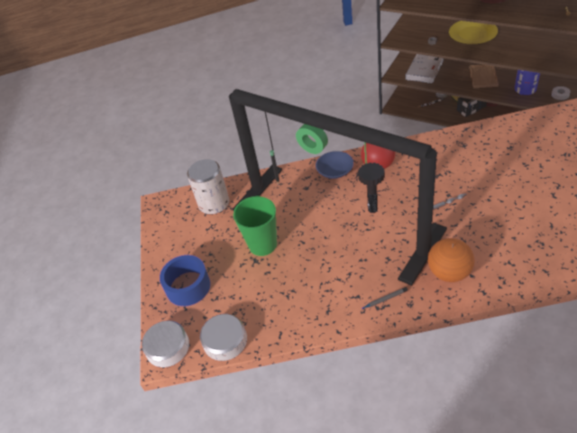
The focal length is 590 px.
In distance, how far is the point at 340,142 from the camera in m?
2.85

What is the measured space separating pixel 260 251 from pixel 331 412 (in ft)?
3.14

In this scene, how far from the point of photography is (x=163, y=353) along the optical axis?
107.1cm

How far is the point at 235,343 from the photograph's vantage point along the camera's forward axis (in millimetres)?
1066

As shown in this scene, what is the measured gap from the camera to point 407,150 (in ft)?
3.25

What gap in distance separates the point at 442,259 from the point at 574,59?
1731mm

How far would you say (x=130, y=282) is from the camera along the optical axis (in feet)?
8.00

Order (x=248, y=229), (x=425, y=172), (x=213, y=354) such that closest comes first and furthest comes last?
(x=425, y=172) → (x=213, y=354) → (x=248, y=229)

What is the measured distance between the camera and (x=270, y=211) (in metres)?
1.22

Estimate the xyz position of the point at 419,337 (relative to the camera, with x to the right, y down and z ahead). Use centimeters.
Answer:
(46.2, 42.8, 210.1)

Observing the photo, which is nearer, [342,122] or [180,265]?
[342,122]

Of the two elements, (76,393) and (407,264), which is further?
(76,393)

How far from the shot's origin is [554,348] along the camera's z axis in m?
2.01

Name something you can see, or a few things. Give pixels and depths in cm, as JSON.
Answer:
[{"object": "can", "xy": [224, 336], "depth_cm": 107.8}, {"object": "bowl", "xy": [334, 164], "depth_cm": 139.0}, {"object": "bolt", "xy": [371, 179], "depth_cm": 106.2}]

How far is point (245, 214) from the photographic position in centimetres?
122.6

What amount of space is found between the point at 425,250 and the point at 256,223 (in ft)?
1.15

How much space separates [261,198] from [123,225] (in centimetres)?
162.7

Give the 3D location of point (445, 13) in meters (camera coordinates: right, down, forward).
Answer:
(0.639, -0.824, 2.428)
